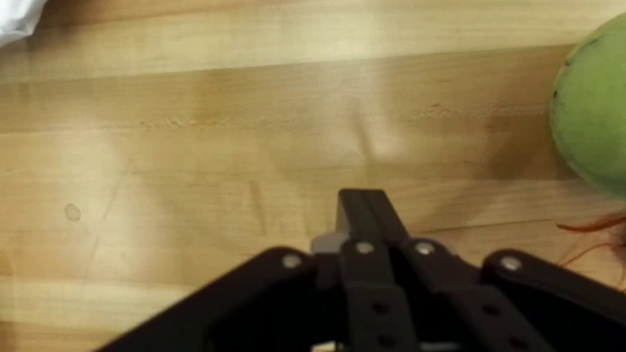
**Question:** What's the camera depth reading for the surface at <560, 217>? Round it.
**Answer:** approximately 21 centimetres

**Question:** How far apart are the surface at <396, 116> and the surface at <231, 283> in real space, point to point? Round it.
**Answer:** approximately 13 centimetres

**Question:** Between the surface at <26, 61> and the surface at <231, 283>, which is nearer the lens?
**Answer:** the surface at <231, 283>

